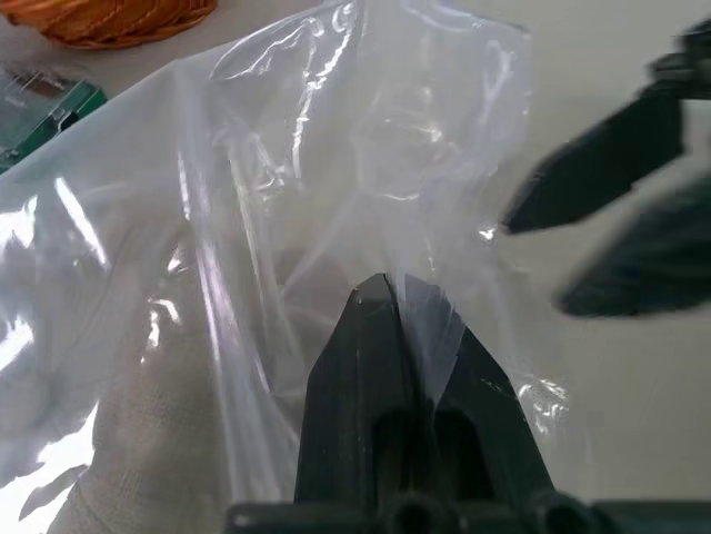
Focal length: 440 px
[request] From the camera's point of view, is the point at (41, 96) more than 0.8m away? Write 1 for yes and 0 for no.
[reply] 0
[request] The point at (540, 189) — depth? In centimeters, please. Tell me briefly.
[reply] From where the picture was taken, the point at (540, 189) is about 16.3cm away.
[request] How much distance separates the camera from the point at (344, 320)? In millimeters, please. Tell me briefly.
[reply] The depth of the point at (344, 320) is 77mm.
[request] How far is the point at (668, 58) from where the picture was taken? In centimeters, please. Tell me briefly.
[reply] In this image, the depth of the point at (668, 58) is roughly 14.8cm.
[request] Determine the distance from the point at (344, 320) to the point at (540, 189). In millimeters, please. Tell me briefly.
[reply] As the crow flies, the point at (344, 320) to the point at (540, 189) is 117mm.
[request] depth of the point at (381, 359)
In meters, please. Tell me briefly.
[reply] The estimated depth of the point at (381, 359) from the camera is 0.067m.
